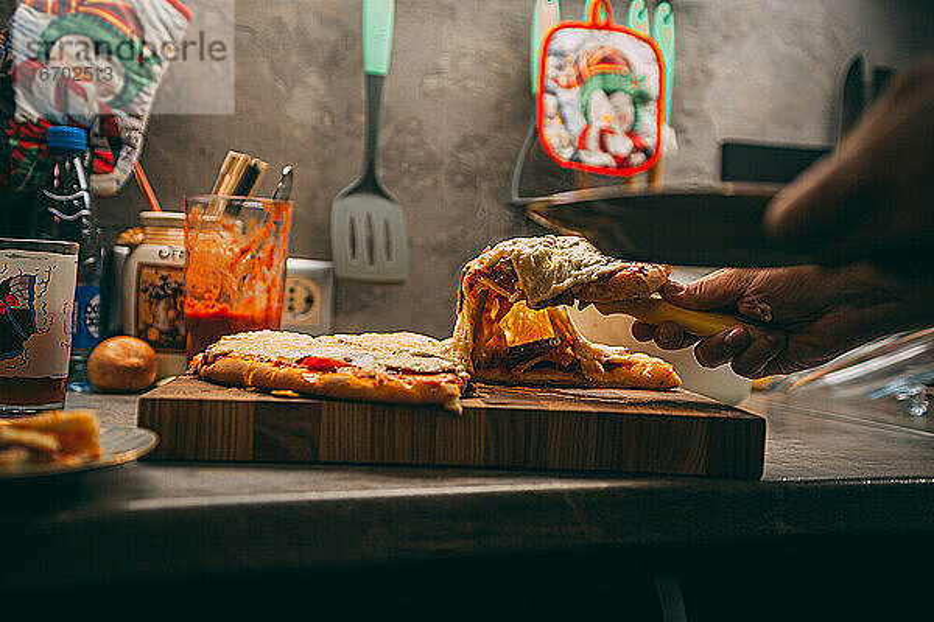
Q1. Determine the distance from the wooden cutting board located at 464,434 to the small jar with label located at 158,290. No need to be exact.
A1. About 16 in.

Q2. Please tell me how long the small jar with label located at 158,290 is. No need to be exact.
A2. About 5 in.

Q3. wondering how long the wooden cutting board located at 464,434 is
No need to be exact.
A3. About 13 in.

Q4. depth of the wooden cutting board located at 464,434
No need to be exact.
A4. About 27 in.

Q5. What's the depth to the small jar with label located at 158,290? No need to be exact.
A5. About 39 in.

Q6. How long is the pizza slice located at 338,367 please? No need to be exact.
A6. About 6 in.

